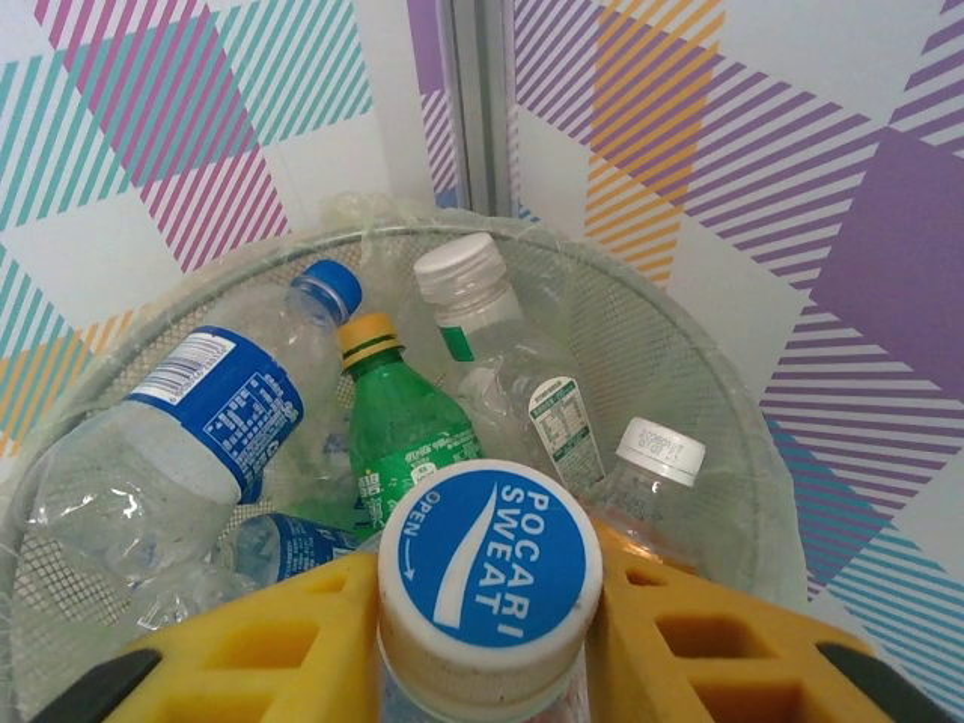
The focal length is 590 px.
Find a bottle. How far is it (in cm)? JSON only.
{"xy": [142, 485], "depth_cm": 19.6}
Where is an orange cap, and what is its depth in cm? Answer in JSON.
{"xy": [366, 335], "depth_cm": 27.3}
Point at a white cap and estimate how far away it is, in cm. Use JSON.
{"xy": [479, 648], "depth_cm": 7.1}
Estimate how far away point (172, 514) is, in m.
0.197
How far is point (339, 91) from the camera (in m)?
0.421
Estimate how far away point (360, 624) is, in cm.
6.8
